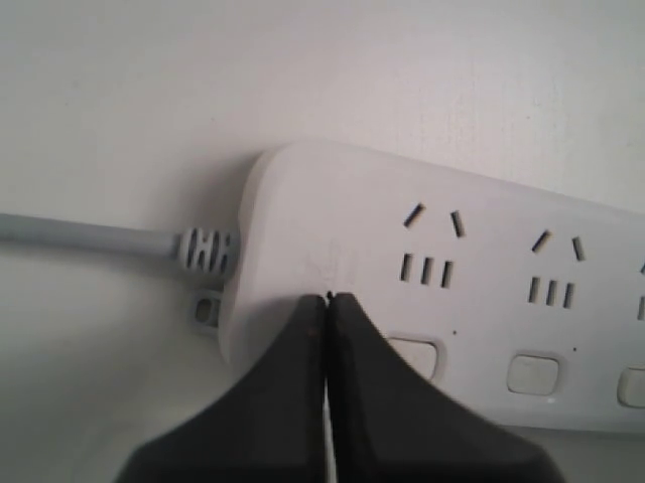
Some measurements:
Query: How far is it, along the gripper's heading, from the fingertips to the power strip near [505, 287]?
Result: 0.025 meters ahead.
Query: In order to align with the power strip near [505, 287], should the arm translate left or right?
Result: The power strip near [505, 287]? right.
